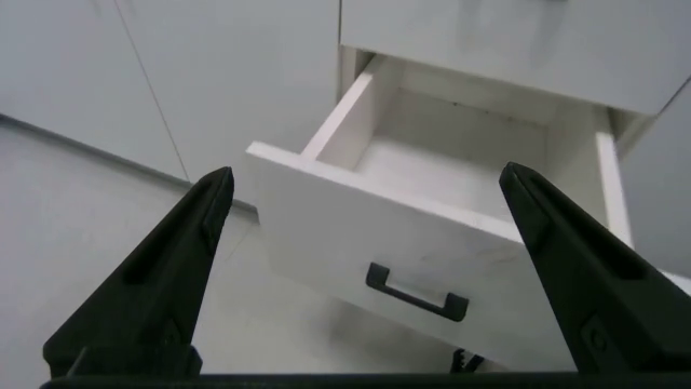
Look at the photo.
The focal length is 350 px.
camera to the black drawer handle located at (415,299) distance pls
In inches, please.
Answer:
14.3 in.
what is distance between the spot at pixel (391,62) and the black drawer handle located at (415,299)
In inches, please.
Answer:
14.6 in.
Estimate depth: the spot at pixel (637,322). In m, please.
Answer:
0.073 m.
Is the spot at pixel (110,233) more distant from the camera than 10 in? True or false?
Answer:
True.
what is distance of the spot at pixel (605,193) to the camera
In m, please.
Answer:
0.350 m.
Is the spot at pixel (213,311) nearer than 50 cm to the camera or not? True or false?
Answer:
False.
